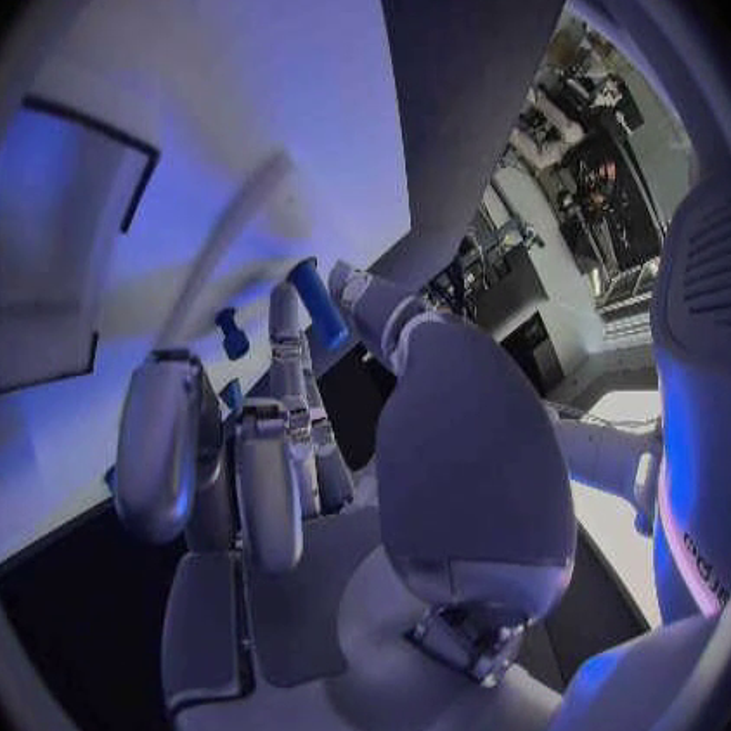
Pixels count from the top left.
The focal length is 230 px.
Input: From the camera, how far is the point at (357,163) in metres? Tell me briefly.
Output: About 0.097 m from the camera.
Input: Range to the point at (177,234) in metres? Answer in a sentence.
Output: I'd say 0.060 m.
Input: Please identify which of the point at (541,331) and the point at (487,323) is nearest the camera. Answer in a sentence.
Output: That's the point at (487,323).
Input: How much distance separates the camera from the point at (544,354) in metres? Answer in a sentence.
Output: The depth is 2.481 m.
Input: Looking at this photo, what's the depth of the point at (258,201) in metres? Answer in a sentence.
Output: It's roughly 0.077 m from the lens.
Input: The point at (257,349) — depth in metres? Tell me briefly.
Output: Estimated at 0.184 m.
Input: Distance of the point at (257,349) relative to the point at (487,323) in metres? Answer in a sentence.
Output: I get 1.479 m.
Input: Roughly how far is the point at (177,234) from the point at (541,331) in the actual scene in metres? Tell me briefly.
Output: Looks like 3.336 m.
